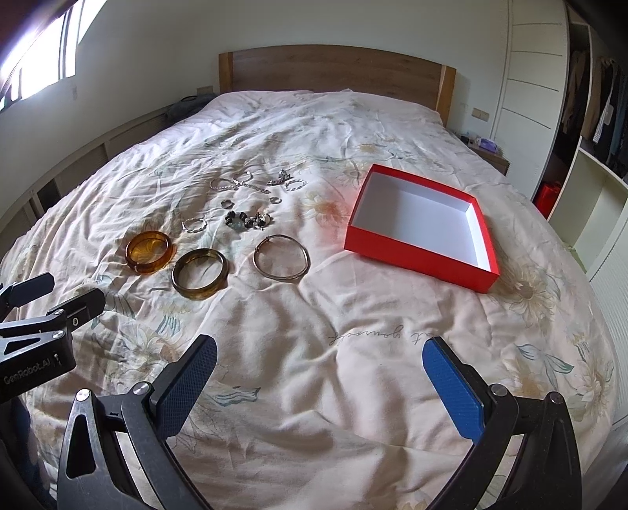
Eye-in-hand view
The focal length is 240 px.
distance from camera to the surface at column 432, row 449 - 140 mm.
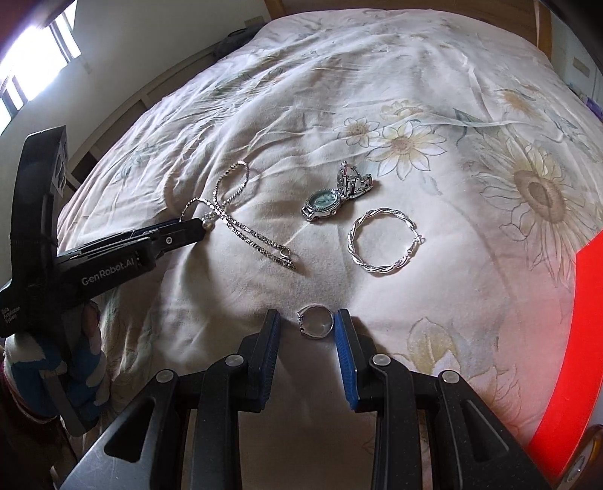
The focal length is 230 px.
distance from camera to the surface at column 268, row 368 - 80 mm.
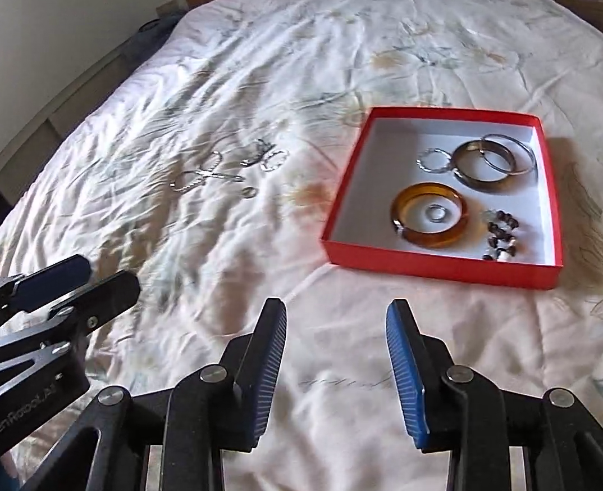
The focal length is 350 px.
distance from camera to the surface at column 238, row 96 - 592 mm.
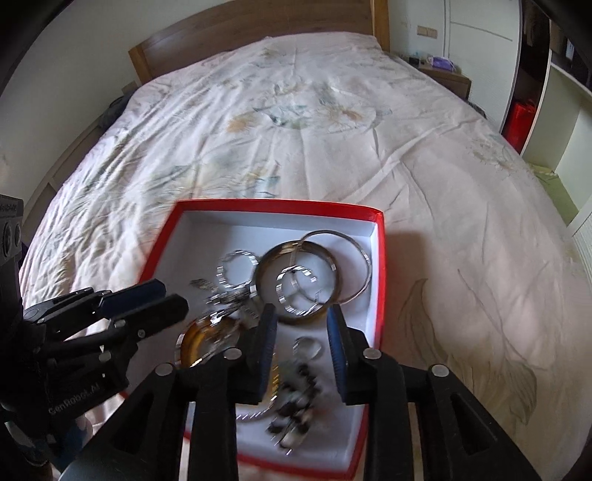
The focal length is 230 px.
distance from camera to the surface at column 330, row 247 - 201 mm.
